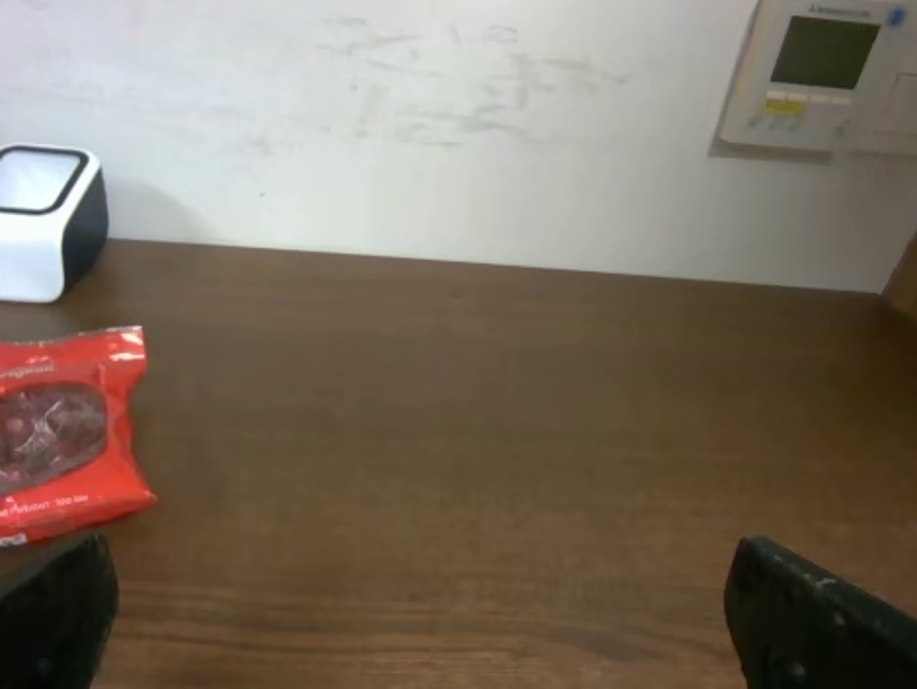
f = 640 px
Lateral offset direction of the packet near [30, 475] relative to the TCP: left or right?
Left

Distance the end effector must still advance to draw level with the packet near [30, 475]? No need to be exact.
17 centimetres

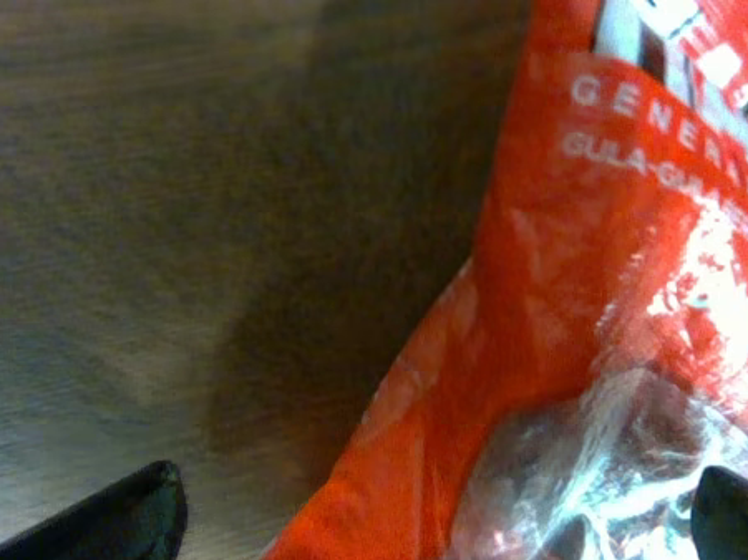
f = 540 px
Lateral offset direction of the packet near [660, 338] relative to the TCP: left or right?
Right

